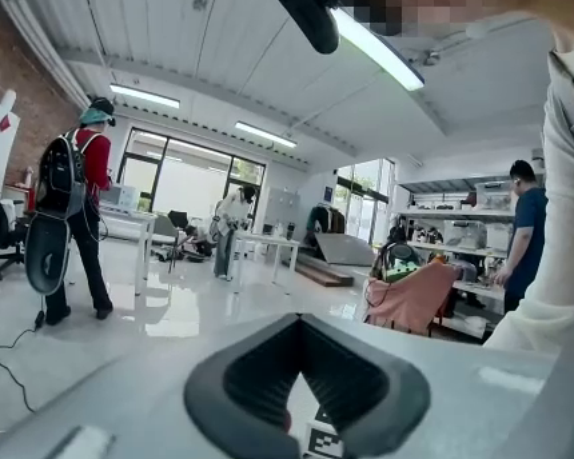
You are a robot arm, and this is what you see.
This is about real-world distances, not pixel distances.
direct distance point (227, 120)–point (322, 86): 2.25 metres
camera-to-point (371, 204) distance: 6.64 metres
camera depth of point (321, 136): 3.55 metres
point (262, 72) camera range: 2.18 metres
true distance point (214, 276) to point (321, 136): 3.10 metres
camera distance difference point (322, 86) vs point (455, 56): 1.09 metres
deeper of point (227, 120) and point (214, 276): Point (227, 120)
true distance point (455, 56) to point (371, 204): 5.69 metres
